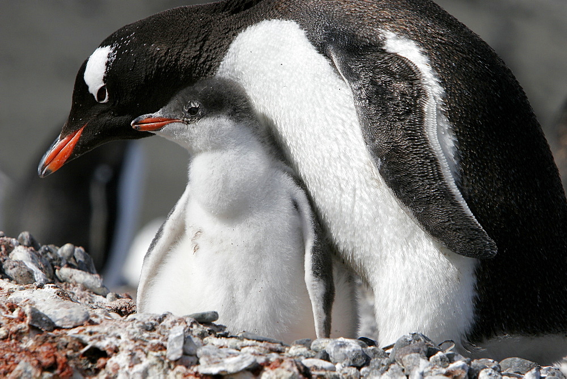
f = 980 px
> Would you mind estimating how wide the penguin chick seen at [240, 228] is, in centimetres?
Around 16.3 centimetres
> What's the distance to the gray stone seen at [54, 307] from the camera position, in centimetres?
Around 76.5 centimetres
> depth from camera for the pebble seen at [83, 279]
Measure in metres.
Around 1.057 metres
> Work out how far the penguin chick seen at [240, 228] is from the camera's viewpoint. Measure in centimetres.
Around 86.3 centimetres
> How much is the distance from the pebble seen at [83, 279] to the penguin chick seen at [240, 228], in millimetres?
Around 271 millimetres
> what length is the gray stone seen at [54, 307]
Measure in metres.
Around 0.061 metres
